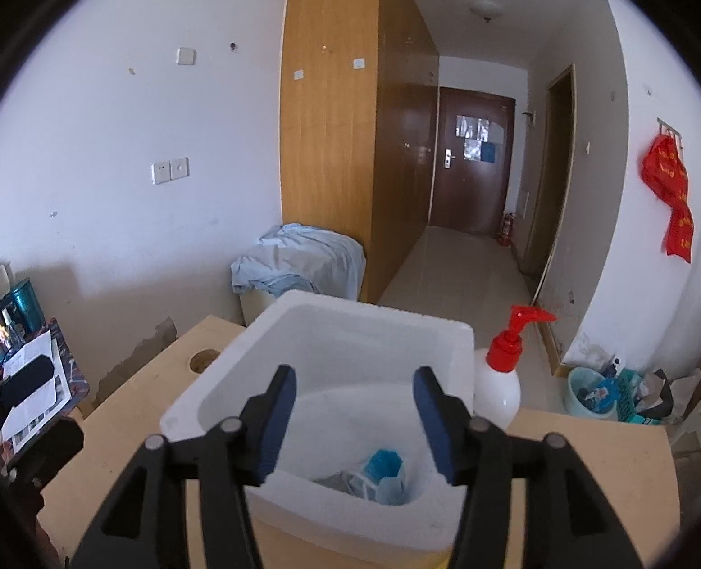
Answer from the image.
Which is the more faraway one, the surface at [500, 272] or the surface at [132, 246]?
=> The surface at [500, 272]
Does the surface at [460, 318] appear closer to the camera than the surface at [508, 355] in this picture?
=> No
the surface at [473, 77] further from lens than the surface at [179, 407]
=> Yes
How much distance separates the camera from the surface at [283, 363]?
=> 226mm
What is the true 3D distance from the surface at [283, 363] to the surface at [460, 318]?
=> 1784mm
